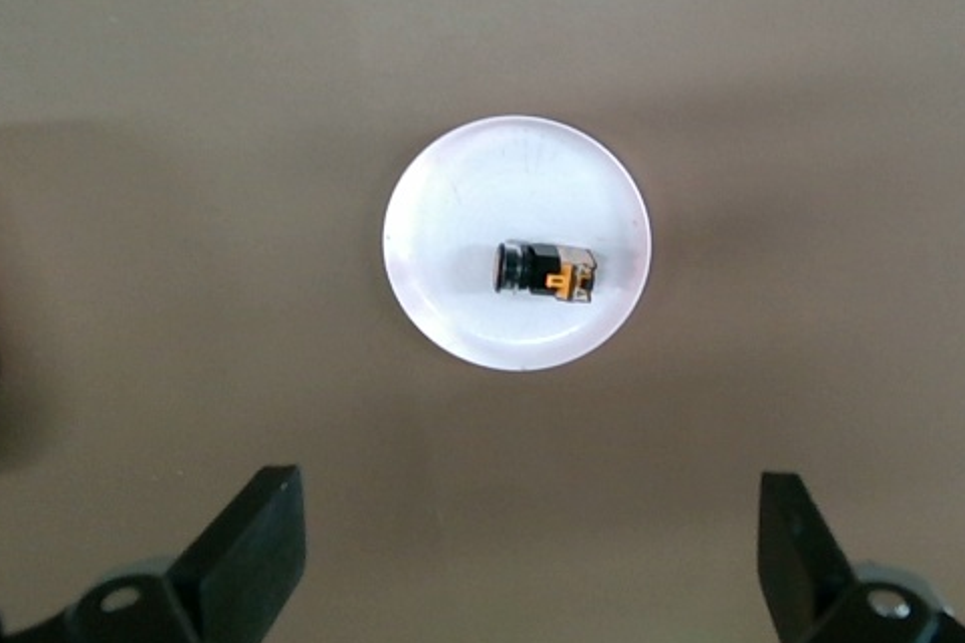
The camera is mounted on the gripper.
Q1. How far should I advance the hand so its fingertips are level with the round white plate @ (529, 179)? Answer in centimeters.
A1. Roughly 38.9 cm ahead of the tips.

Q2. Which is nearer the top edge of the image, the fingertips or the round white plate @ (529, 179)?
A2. The round white plate @ (529, 179) is closer to the top edge than the fingertips.

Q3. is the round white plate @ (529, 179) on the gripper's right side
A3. no

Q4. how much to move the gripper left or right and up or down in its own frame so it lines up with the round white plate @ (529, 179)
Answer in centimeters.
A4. Move the gripper 2.8 cm to the left and 3.5 cm up.

